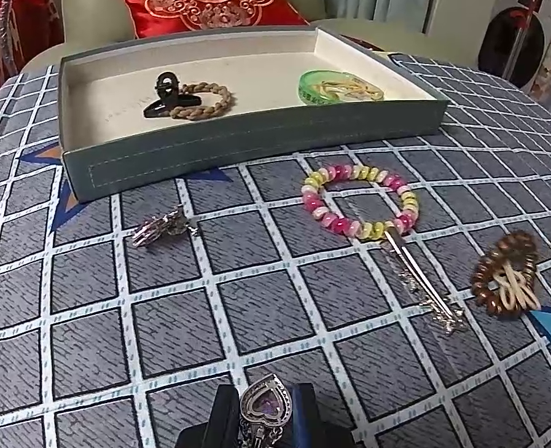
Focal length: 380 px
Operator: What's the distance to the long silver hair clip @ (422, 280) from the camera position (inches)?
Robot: 6.9 in.
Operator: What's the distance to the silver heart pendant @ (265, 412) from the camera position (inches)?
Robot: 4.3 in.
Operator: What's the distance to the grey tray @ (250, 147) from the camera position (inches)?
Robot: 9.2 in.
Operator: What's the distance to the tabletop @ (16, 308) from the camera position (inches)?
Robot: 5.8 in.
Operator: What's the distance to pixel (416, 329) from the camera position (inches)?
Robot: 6.3 in.
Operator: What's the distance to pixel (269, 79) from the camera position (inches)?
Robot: 13.6 in.
